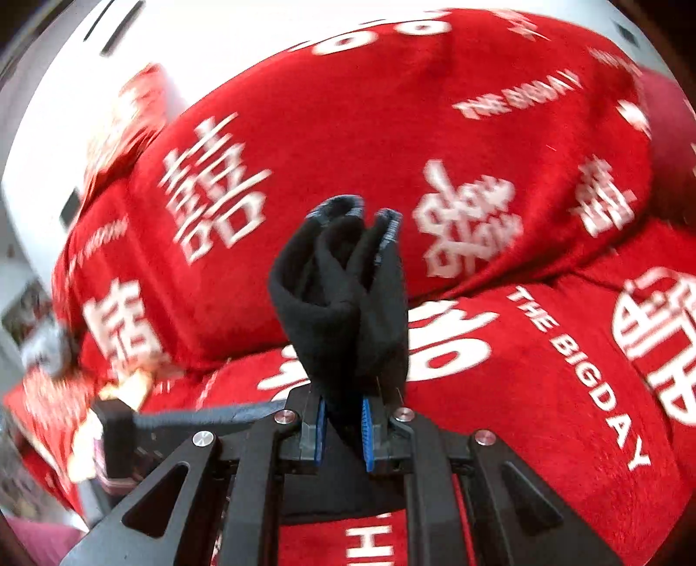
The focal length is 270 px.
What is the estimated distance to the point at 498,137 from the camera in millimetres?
342

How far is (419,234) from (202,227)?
382 mm

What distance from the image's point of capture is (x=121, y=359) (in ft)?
1.877

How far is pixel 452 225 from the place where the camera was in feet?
1.228

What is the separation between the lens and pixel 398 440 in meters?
0.074

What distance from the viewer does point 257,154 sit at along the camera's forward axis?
38.5cm

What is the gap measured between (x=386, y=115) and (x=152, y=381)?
0.825 m

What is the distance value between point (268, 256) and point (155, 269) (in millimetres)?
309

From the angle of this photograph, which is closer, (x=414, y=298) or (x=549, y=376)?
(x=549, y=376)

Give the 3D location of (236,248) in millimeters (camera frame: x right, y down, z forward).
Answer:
(-181, -84, 433)

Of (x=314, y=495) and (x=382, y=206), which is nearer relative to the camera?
(x=314, y=495)

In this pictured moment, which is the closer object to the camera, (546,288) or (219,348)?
(546,288)

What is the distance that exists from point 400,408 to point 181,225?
0.535 m

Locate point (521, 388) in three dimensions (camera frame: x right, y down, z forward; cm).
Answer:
(21.7, 11.0, 25.5)

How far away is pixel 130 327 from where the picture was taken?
0.538 metres

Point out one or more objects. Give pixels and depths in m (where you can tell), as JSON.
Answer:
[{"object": "pants", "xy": [343, 304]}, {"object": "sofa", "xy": [391, 130], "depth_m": 0.356}]

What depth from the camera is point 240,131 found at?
0.377 meters

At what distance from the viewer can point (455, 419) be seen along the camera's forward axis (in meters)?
0.263
